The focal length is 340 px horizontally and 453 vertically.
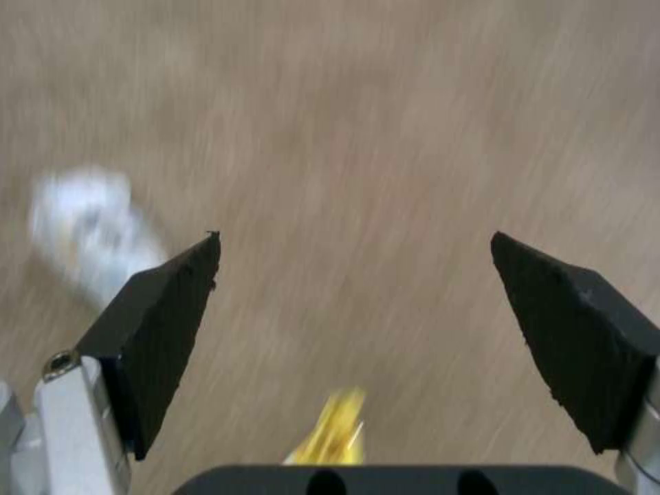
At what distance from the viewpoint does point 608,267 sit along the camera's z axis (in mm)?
455

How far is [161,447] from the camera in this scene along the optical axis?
341mm

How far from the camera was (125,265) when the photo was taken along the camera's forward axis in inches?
14.04

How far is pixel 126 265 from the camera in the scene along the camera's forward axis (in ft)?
1.169

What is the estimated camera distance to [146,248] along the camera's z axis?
0.383 m
